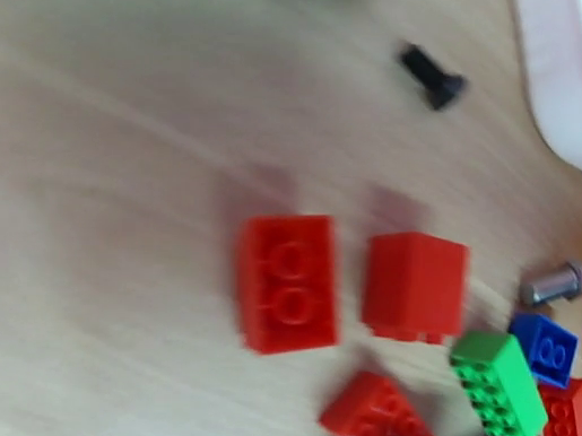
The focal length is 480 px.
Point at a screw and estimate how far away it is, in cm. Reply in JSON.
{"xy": [442, 86], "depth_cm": 20.7}
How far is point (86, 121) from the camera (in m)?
0.160
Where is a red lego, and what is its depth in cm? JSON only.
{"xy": [414, 298], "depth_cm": 17.8}
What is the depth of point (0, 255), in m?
0.147
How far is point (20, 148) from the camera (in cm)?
15.0
